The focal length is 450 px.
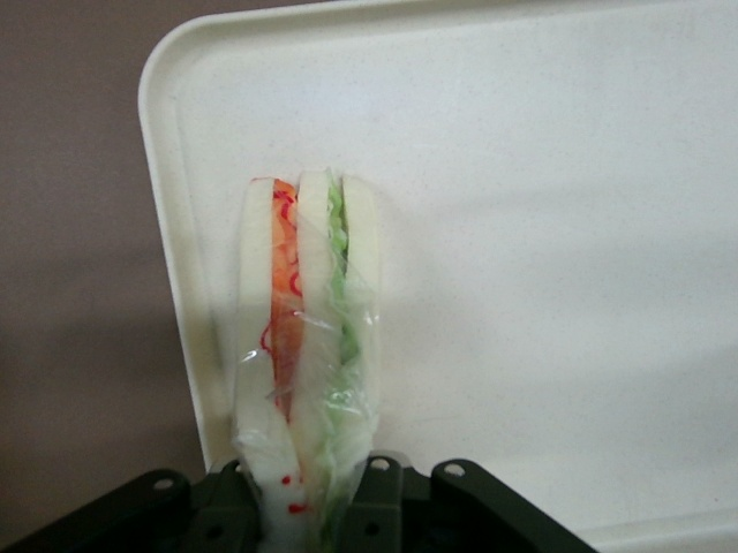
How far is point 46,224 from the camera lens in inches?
7.58

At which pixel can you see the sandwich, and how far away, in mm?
(305,334), 115 mm

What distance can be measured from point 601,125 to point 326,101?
12.1cm

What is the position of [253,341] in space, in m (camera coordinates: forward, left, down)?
(0.114, 0.030, 0.015)

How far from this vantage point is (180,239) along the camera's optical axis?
0.190m

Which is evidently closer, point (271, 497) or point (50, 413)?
point (271, 497)

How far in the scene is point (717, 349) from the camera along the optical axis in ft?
0.694

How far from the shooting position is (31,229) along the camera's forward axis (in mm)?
193

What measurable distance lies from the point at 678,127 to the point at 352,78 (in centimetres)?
14.6

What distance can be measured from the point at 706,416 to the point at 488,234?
14.1 cm

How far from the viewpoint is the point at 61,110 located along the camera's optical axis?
0.613 feet

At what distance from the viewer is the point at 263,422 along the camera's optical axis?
105 millimetres

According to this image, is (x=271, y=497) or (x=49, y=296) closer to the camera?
(x=271, y=497)

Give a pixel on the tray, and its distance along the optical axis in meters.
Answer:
(554, 229), 0.201 meters

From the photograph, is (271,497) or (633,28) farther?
(633,28)

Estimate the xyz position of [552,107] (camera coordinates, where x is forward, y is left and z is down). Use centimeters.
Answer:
(19.4, -7.9, -7.6)

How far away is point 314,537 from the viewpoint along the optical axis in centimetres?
10.1

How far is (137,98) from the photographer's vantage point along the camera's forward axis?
188 mm

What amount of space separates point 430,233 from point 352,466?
0.113m
